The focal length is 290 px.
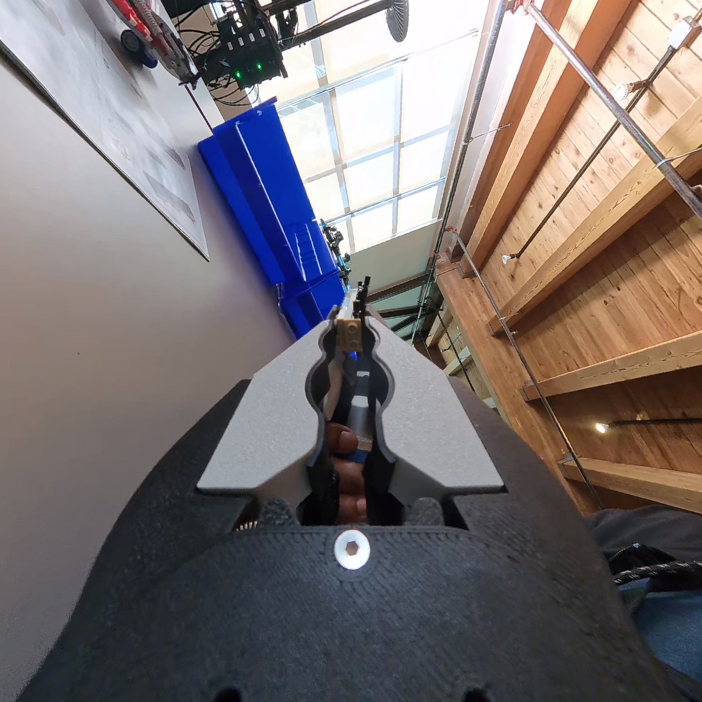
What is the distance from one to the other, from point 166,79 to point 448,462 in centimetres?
45.9

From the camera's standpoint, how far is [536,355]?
4643 millimetres

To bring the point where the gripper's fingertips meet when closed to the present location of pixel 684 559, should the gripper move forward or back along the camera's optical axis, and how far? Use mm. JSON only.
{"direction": "forward", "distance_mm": 57}

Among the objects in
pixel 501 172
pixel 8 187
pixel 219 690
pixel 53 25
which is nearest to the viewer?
pixel 219 690

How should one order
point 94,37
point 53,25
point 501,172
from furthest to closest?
1. point 501,172
2. point 94,37
3. point 53,25

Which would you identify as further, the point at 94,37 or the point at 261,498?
the point at 94,37

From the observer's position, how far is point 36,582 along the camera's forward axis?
0.070 metres

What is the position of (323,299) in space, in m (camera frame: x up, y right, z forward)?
(0.134, -0.071, 0.767)

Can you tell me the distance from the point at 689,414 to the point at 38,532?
4143 mm

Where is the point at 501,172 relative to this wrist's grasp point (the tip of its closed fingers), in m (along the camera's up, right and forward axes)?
(2.108, 1.789, 3.351)

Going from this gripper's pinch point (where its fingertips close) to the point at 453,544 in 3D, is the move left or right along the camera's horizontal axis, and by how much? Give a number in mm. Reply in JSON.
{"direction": "right", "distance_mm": 17}

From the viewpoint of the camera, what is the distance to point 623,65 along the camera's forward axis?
7.277ft

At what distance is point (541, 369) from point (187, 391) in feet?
17.940

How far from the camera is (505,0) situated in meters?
2.112

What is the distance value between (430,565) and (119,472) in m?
0.106

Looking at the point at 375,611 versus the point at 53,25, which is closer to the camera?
the point at 375,611

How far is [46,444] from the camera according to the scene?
0.083 m

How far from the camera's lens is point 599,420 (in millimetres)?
3820

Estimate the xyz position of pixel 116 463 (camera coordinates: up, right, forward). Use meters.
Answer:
(-0.039, -0.080, 0.101)

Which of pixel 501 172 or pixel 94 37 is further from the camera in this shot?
pixel 501 172

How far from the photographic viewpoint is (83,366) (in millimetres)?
102

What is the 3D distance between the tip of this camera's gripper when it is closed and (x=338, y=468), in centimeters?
11.0

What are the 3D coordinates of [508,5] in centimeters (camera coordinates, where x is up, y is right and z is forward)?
(256.3, 116.4, 218.4)

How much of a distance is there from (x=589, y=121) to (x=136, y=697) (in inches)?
155.04

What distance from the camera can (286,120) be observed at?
269.0 centimetres

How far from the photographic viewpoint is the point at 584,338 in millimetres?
3573

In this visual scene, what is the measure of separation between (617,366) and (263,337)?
3.747 metres
